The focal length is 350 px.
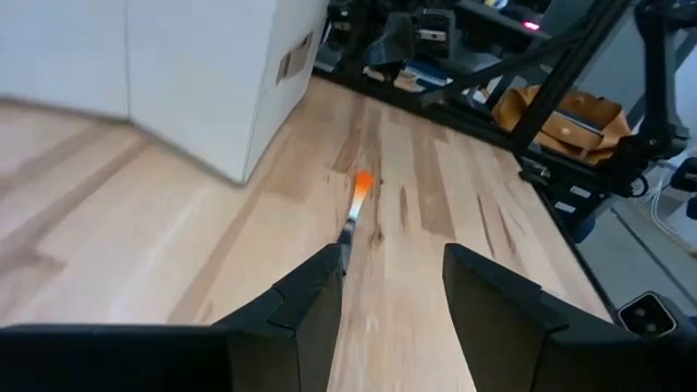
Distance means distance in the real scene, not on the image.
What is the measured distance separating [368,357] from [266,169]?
223 millimetres

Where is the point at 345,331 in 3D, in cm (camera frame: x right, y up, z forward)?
(-0.4, -9.8, 26.1)

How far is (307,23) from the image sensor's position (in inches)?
15.57

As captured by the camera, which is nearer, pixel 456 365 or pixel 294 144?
pixel 456 365

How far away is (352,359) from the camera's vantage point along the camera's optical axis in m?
0.245

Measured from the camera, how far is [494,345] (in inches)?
2.85

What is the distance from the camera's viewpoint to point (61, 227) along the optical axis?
0.248 metres

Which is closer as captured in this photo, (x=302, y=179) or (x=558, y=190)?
(x=302, y=179)

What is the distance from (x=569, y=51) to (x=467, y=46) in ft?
1.609

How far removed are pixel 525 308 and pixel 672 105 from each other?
86.7 cm

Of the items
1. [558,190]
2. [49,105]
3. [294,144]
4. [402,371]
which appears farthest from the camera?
[558,190]

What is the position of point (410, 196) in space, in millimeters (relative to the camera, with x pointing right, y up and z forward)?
(73, 4, 444)

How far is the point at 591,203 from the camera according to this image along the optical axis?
789 millimetres

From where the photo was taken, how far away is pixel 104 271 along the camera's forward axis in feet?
0.766

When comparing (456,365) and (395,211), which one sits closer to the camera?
(456,365)

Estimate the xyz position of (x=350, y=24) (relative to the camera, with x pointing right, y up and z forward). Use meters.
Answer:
(-0.002, 0.242, 0.486)

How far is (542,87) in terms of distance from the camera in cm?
69.9

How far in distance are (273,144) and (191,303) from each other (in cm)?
23.8

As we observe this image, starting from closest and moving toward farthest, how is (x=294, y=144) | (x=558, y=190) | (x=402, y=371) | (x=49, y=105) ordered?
(x=402, y=371)
(x=49, y=105)
(x=294, y=144)
(x=558, y=190)

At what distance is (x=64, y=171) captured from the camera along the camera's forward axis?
28.7cm

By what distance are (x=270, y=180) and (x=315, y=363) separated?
31.5 cm

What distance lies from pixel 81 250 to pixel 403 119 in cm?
54.9

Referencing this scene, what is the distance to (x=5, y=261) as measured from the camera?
8.56 inches
